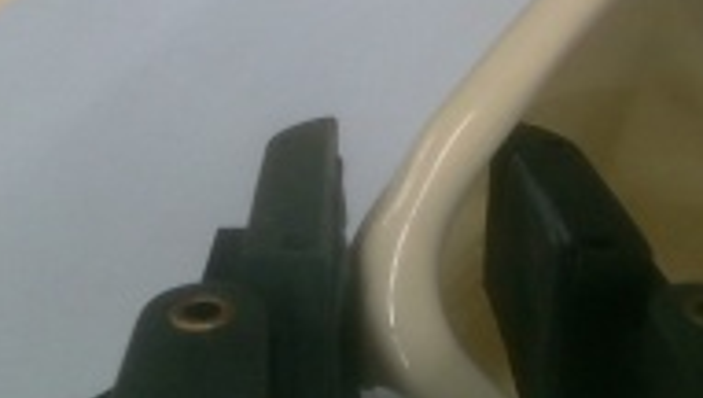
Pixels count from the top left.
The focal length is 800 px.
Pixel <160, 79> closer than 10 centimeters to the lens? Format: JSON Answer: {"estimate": false}
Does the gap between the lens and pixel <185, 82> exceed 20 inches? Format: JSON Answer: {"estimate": false}
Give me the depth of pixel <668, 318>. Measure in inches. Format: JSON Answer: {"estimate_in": 2.7}
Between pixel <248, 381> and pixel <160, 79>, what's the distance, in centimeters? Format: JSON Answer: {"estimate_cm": 23.8}
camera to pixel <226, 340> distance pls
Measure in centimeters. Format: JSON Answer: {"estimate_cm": 6.7}
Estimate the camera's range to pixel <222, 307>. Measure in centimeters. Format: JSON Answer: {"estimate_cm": 7.1}
